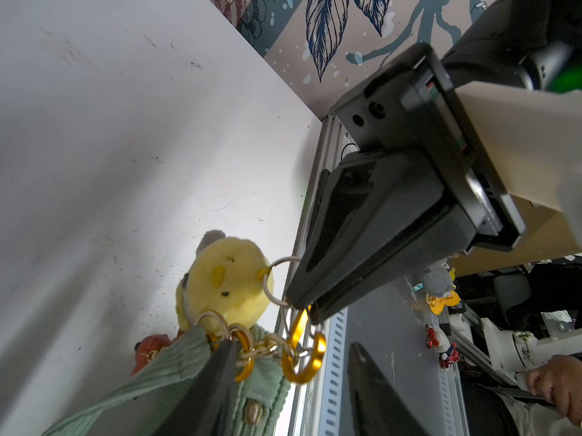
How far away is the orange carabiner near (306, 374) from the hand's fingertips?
1.3 cm
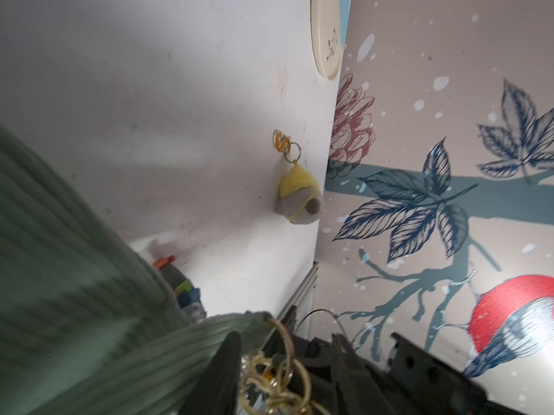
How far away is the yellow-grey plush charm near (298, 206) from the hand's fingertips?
24.3 cm
